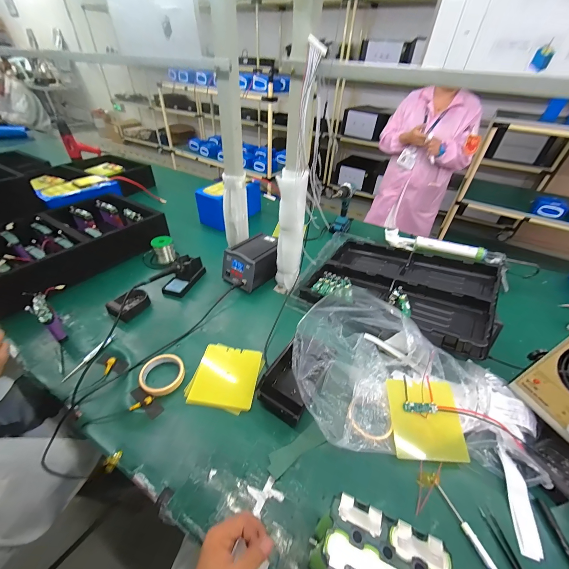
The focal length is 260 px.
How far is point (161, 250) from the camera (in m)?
0.930
